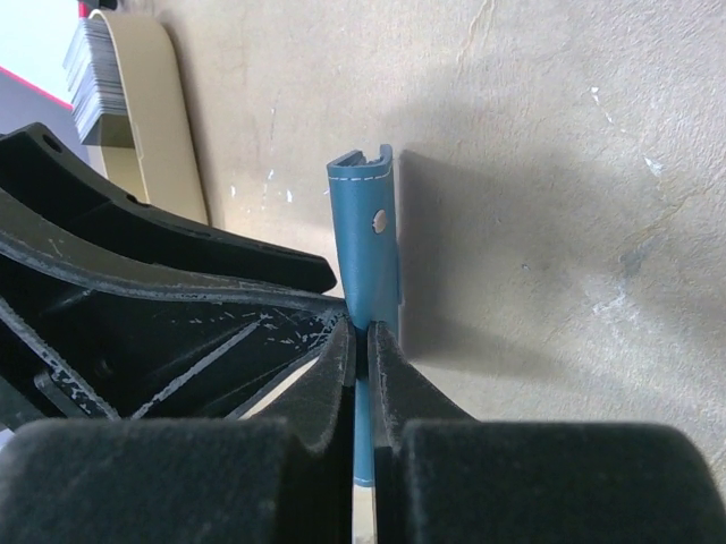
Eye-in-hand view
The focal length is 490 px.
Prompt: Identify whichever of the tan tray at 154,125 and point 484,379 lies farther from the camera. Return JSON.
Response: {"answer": "tan tray at 154,125"}

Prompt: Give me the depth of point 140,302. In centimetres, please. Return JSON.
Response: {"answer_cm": 14.3}

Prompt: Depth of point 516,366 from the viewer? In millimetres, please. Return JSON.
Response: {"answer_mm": 185}

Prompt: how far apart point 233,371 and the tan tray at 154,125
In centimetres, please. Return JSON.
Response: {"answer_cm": 24.1}

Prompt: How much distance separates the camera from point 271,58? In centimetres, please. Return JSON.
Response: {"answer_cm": 26.5}

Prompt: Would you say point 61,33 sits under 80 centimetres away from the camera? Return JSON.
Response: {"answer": true}

